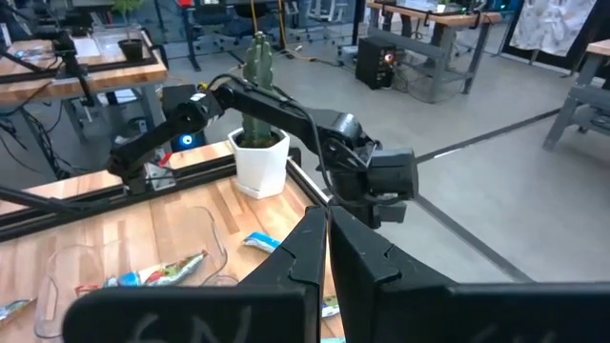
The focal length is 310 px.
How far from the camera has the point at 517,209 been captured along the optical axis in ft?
6.518

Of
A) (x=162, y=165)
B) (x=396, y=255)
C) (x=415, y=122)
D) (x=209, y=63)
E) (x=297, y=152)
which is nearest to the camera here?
(x=396, y=255)

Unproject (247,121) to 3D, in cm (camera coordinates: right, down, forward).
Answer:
(-12.3, -10.3, 68.3)

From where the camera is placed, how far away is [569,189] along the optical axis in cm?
216.1

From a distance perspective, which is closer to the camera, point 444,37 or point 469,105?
point 444,37

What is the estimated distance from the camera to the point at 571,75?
4.040 m

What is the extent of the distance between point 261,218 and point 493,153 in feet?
8.093

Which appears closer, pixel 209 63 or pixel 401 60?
pixel 401 60

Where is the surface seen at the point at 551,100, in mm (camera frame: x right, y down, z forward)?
(2754, -754, 3412)

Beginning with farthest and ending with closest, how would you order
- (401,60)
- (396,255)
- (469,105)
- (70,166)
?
1. (401,60)
2. (469,105)
3. (70,166)
4. (396,255)

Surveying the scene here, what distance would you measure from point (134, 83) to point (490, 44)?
5.317 metres

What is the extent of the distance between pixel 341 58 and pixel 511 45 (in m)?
2.492

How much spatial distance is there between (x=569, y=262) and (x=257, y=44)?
78.39 inches

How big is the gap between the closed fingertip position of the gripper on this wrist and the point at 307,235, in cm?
3.0

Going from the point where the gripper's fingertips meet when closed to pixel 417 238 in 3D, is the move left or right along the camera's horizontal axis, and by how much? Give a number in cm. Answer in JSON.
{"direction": "right", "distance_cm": 64.8}

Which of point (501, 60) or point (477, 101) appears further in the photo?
point (501, 60)

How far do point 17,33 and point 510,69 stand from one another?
5.233 metres

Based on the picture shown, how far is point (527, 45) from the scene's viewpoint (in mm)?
4272

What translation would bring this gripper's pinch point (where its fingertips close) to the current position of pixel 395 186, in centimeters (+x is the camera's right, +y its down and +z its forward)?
(12.1, 0.7, 33.7)

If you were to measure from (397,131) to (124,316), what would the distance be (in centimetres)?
293.6

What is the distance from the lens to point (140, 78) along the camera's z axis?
1522mm

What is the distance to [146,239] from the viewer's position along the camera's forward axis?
651 mm

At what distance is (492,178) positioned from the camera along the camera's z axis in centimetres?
224.9

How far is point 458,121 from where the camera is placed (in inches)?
117.38

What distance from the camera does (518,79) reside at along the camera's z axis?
394.4 centimetres

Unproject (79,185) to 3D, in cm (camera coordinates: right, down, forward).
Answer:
(-57.4, 4.3, 79.0)

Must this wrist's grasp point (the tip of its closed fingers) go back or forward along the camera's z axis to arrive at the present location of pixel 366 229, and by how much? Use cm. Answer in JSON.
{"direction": "back", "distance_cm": 2.4}
